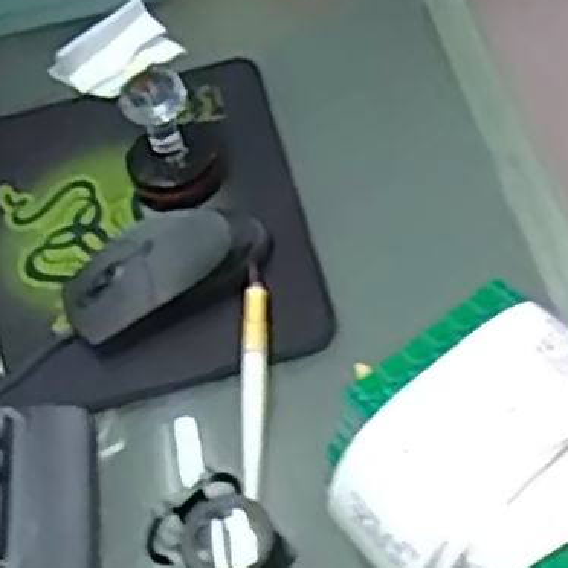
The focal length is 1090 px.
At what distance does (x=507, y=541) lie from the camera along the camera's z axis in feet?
1.30

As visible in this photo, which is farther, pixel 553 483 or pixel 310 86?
pixel 310 86

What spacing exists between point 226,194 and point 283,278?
7.9 centimetres

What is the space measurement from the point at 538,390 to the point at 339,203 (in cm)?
24.4

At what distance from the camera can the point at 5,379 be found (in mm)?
568

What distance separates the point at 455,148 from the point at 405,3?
0.14m

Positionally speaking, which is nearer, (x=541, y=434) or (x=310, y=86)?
(x=541, y=434)

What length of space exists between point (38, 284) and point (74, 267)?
0.071 feet

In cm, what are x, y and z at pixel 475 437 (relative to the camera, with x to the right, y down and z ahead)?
(7.4, 5.9, 41.7)

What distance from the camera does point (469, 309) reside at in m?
0.47

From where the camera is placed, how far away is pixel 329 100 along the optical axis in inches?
27.36

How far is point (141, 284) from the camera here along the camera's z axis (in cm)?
56.0

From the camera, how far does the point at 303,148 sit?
674 mm

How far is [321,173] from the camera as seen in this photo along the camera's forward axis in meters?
0.66

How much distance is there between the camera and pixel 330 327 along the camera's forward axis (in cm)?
56.6

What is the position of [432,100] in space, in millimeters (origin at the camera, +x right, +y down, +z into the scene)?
(93, -115, 683)

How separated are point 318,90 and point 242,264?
0.565 ft

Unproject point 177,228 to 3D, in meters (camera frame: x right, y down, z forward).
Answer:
(-0.055, -0.029, 0.575)

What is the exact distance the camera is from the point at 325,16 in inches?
29.07

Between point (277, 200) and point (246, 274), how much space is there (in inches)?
3.08

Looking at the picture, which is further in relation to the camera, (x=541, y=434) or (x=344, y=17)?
(x=344, y=17)

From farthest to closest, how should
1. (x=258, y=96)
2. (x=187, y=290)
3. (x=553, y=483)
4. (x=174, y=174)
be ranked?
(x=258, y=96), (x=174, y=174), (x=187, y=290), (x=553, y=483)

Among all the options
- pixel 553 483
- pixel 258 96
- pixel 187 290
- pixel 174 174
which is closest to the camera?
pixel 553 483
